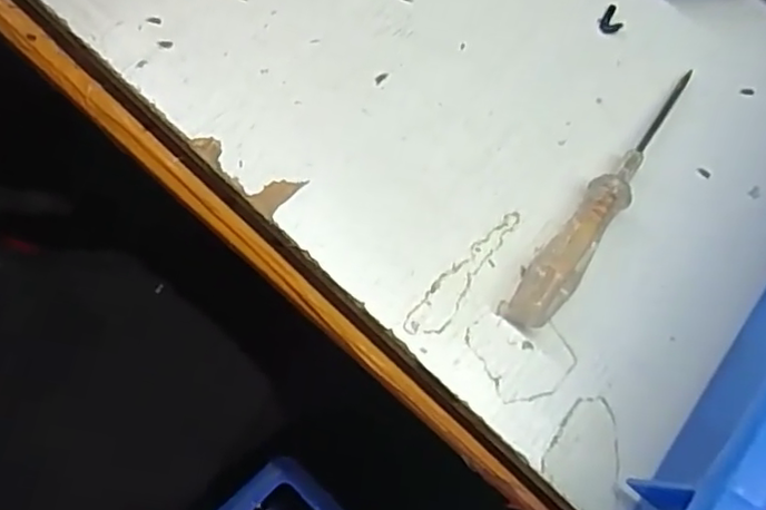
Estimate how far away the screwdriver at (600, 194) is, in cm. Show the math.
Opposite edges: (691, 74), (515, 329)
Actual size across the line of sight ≈ 13.1 cm
Size in pixels = √((691 - 515)² + (329 - 74)²) = 310 px
Focal length ≈ 680 px
Depth = focal length × actual size / size in pixels = 680 × 13.1 / 310 = 28.7 cm
